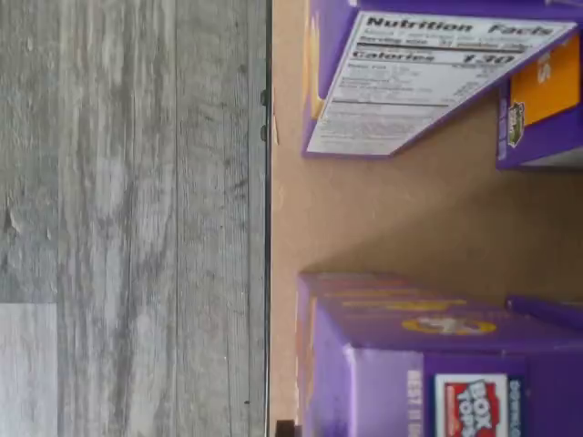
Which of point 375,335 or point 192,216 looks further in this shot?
point 192,216

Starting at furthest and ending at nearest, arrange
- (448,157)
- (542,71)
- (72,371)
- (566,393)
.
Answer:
(72,371)
(448,157)
(542,71)
(566,393)

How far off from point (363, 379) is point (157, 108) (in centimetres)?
30.4

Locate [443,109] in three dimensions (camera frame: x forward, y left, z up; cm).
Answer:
(17.7, -4.6, 3.8)

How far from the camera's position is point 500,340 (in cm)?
10.1

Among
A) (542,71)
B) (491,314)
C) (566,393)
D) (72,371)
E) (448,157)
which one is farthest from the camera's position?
(72,371)

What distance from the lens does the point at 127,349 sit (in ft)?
1.181

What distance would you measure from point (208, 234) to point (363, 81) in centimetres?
23.5

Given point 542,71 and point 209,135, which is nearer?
point 542,71

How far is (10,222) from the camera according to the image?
35.7 centimetres

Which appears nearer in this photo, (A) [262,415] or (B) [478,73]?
(B) [478,73]

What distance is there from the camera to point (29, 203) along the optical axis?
0.357m

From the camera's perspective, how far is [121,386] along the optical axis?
0.360 metres

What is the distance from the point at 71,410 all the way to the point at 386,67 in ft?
1.054

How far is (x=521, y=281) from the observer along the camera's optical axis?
0.983ft

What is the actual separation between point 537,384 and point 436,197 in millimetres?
210

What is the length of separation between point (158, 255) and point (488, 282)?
20.5cm

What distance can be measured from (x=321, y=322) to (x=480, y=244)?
180 millimetres

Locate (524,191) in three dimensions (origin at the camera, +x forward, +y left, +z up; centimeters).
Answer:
(30.0, -12.2, 2.0)

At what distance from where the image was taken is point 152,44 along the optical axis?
1.188 feet

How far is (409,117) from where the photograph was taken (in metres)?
0.189

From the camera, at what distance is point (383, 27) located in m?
0.108

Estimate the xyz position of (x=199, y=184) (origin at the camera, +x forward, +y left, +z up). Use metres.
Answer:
(0.363, 0.066, 0.029)
